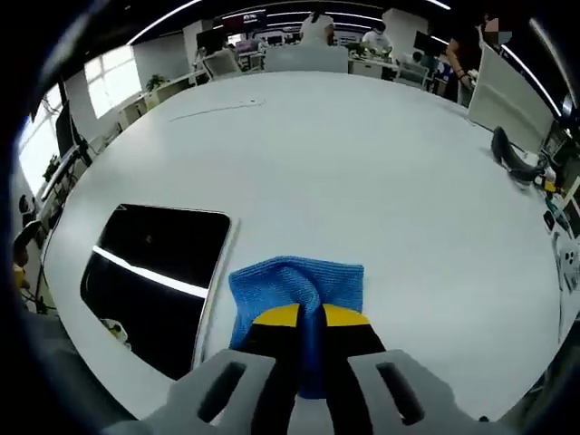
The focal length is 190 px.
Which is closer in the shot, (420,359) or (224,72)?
(420,359)

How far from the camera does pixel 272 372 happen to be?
0.163ft

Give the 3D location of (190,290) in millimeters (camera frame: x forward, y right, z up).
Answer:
(125, -86, -55)

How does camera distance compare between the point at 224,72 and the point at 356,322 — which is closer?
the point at 356,322

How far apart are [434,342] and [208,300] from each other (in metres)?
0.18

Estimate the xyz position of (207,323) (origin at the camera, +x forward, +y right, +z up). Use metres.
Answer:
(0.111, -0.066, -0.074)

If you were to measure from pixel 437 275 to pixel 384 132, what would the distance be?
0.26m

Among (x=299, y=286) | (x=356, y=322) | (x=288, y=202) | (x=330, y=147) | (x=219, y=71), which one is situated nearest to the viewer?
(x=356, y=322)

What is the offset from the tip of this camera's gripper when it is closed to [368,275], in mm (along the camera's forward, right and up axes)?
(11, 42, 12)

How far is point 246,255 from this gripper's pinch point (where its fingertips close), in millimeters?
66

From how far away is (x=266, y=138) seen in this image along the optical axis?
27.2 cm

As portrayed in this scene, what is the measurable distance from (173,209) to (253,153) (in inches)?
5.08

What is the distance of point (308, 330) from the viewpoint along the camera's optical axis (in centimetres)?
9.5

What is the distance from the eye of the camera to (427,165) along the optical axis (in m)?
0.23

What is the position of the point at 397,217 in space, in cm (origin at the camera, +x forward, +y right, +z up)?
(17.3, 9.7, 0.3)

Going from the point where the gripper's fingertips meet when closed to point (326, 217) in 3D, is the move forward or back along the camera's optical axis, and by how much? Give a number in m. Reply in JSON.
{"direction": "forward", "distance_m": 0.047}

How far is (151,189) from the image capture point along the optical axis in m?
0.21

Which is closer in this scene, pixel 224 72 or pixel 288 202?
pixel 288 202

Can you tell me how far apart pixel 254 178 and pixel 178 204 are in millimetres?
96

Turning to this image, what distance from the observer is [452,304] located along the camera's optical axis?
0.12m

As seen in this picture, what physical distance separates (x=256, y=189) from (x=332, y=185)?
82 millimetres

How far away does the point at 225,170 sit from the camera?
0.733 feet

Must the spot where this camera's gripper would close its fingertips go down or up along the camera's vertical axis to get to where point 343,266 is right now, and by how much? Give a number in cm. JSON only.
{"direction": "up", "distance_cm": 2.8}

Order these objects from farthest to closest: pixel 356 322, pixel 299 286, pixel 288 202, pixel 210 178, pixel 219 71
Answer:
pixel 219 71 > pixel 210 178 > pixel 288 202 > pixel 299 286 > pixel 356 322

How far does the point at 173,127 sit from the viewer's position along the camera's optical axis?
364 mm

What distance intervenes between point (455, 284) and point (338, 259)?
4.68 inches

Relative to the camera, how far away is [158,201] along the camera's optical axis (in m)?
0.20
